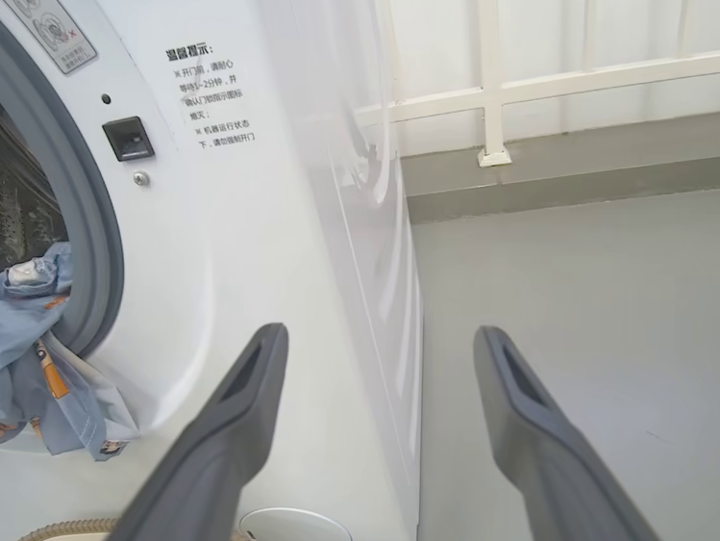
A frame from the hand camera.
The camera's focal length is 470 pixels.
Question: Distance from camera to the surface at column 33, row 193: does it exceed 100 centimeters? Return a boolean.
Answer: false

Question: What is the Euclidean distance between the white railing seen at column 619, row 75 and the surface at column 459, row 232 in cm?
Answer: 40.9 centimeters

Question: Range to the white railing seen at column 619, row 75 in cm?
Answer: 83.9 centimeters

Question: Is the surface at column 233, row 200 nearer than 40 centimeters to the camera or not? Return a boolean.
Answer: true

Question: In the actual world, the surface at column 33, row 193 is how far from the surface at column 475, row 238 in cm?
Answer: 73.0 centimeters

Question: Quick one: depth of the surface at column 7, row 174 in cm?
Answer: 59.8 centimeters

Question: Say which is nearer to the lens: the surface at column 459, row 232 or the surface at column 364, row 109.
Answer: the surface at column 364, row 109

